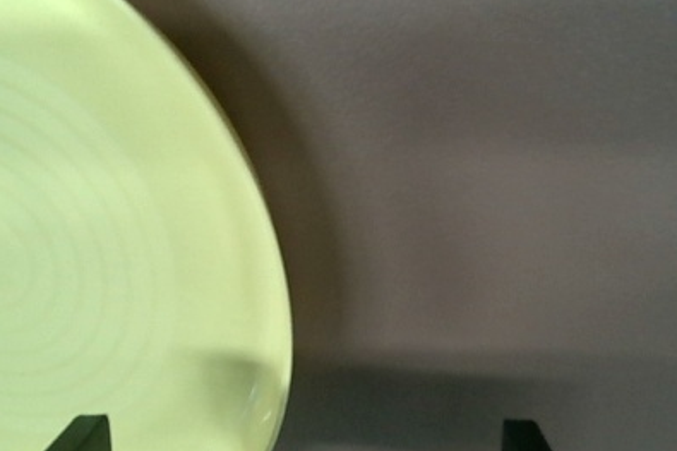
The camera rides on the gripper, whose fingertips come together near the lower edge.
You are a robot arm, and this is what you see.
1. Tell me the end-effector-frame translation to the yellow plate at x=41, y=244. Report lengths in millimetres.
left: 69, then up: 46, then forward: 11
